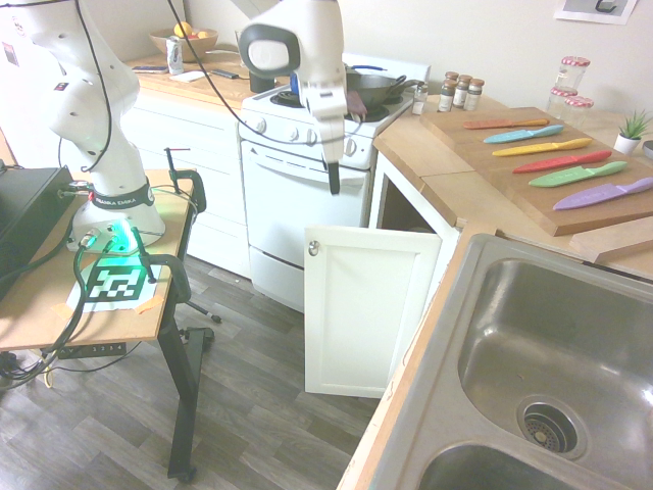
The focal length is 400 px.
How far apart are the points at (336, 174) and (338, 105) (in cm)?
15.4
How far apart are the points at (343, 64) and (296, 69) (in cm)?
8.4
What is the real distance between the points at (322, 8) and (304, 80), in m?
0.116
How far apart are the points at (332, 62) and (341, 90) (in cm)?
4.7
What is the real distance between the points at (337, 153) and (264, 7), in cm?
29.6
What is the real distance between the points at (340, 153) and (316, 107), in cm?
9.1
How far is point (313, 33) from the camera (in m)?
0.647
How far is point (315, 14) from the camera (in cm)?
63.2
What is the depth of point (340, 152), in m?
0.724
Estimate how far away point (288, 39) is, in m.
0.649
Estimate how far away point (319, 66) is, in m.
0.683
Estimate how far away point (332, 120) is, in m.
0.695
